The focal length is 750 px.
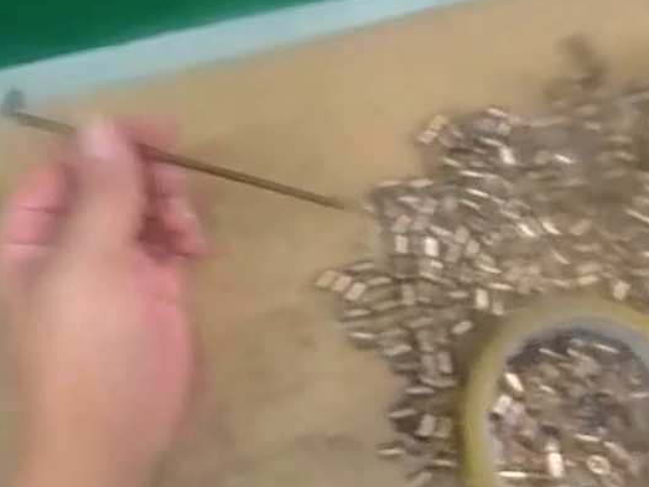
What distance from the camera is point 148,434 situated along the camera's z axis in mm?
315

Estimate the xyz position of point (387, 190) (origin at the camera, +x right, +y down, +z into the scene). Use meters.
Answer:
(0.030, -0.026, 0.349)

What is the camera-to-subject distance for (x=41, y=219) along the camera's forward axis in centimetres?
30.1

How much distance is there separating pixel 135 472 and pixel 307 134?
16.1 centimetres

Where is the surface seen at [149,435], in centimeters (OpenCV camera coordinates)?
(-6.5, 7.2, 31.5)

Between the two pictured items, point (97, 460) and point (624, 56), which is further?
point (624, 56)

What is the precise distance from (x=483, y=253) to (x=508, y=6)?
14.2 cm

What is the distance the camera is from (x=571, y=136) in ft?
1.124

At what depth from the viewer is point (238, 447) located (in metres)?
0.333

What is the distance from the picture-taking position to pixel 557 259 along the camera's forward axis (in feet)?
1.086

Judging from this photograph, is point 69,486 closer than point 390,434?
Yes

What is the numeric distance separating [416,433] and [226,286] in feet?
0.347

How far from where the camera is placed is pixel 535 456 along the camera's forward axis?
30.1cm

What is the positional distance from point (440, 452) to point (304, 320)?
8.2 cm

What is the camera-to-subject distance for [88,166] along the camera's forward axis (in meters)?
0.297

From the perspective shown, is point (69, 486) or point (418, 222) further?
point (418, 222)

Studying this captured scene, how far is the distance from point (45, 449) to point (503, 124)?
22.9 cm

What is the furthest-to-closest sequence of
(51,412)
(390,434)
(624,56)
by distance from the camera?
(624,56)
(390,434)
(51,412)

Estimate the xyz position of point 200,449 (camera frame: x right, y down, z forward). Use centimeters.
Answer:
(-4.8, 8.2, 33.2)

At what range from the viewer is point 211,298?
0.350 metres

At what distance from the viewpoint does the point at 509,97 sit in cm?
35.9

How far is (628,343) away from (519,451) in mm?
62

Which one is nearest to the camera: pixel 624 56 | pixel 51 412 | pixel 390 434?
pixel 51 412
